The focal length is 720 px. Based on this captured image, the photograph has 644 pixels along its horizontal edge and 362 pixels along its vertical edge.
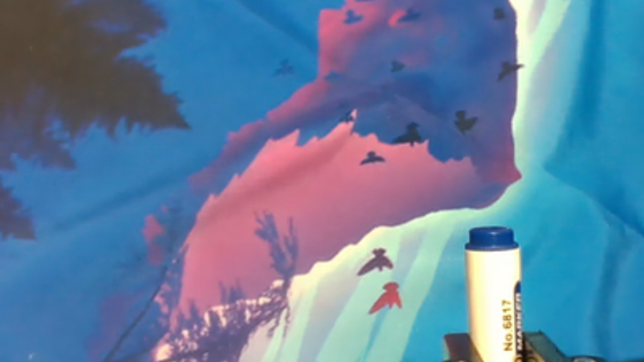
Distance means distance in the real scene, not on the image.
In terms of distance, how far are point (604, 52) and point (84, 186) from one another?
0.324 meters

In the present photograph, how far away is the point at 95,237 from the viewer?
35.3 cm

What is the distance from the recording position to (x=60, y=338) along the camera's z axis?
336 mm

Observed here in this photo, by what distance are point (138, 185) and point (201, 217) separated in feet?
0.112

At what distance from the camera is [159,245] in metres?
0.358

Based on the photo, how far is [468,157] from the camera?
0.411 metres

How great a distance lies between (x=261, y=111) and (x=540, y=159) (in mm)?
164

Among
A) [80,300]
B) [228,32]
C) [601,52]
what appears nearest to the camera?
[80,300]

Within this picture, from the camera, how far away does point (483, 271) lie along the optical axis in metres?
0.146

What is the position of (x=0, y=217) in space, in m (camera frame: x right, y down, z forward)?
(-0.148, 0.017, 0.348)

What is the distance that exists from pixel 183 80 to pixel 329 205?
0.102 meters

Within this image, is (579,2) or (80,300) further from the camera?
(579,2)

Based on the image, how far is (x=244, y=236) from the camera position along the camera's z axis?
369 mm

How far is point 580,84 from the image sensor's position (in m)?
0.445

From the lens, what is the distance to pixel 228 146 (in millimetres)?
383

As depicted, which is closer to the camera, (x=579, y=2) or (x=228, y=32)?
(x=228, y=32)

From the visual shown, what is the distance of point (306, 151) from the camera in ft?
1.284

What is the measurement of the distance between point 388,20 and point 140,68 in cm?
14.6

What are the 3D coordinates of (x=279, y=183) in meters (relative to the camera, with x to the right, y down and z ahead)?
(-0.022, 0.001, 0.382)

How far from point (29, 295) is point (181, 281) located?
6.6 centimetres

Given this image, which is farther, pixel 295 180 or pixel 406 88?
pixel 406 88

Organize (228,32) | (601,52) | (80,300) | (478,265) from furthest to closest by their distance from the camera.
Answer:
1. (601,52)
2. (228,32)
3. (80,300)
4. (478,265)

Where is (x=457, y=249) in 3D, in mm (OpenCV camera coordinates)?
(74, 37, 390)
